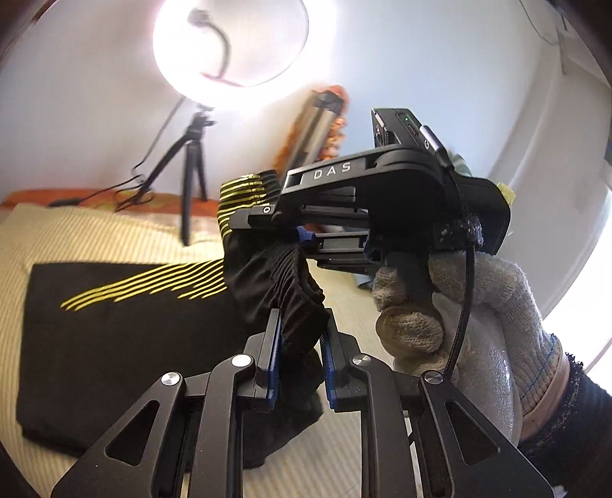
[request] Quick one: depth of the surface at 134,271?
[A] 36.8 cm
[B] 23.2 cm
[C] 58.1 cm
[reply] B
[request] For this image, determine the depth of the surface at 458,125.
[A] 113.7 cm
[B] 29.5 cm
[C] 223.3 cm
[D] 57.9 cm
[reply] D
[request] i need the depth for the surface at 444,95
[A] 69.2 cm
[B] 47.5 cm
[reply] B
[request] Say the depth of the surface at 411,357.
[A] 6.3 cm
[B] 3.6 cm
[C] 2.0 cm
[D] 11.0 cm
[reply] D
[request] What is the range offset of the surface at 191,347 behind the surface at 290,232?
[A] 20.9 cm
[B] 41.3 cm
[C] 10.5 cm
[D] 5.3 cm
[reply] D
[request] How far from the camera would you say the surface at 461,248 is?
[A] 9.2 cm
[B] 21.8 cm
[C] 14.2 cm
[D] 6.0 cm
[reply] A
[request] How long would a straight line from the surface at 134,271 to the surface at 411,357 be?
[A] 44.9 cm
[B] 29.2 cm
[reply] B
